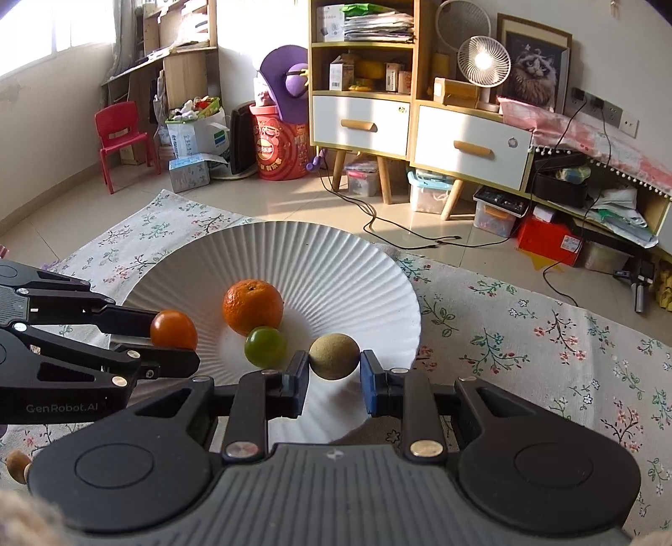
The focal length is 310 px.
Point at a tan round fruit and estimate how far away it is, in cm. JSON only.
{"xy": [334, 353], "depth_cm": 14.7}
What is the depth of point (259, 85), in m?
1.278
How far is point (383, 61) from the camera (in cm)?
91.4
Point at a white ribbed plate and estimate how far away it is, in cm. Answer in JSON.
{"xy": [334, 281], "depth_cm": 24.0}
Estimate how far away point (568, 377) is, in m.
0.182
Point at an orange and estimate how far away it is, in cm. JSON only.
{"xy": [253, 304], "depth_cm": 20.2}
